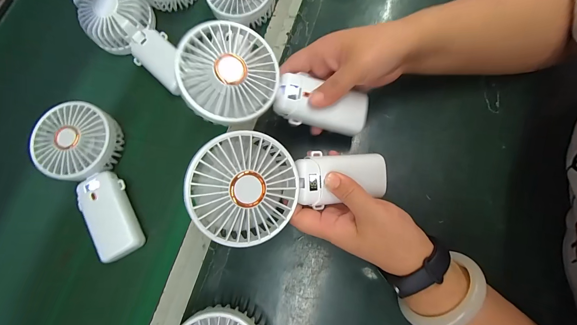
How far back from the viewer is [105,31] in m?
0.351

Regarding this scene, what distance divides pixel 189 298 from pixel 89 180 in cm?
17.3

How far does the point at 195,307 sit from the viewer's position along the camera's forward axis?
0.285m

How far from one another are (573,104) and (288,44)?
13.03 inches

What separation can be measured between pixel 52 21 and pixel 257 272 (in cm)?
51.6

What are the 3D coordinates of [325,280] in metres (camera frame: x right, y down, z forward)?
(0.038, 0.122, 0.287)

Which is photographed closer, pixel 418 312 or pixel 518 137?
pixel 418 312

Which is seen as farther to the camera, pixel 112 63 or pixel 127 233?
pixel 112 63

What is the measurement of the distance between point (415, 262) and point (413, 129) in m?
0.163

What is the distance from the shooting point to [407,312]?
0.797ft

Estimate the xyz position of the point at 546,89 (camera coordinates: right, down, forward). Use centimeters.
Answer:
(29.5, -8.3, 31.6)

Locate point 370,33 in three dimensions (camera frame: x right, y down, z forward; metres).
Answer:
(0.074, -0.117, 0.252)

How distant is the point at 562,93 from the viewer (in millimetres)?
311

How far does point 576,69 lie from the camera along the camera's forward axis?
0.308 metres

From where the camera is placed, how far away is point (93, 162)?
0.301 metres

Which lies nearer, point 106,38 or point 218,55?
point 218,55

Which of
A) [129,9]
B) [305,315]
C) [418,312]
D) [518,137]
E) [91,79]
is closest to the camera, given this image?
[418,312]

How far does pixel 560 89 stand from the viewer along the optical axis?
0.312 m

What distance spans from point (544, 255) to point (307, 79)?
29.9cm

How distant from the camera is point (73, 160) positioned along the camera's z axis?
30.5 cm

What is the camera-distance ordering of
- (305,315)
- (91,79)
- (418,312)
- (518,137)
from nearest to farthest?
(418,312), (305,315), (518,137), (91,79)

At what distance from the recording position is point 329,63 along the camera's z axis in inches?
10.37

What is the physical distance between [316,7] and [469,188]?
11.49 inches
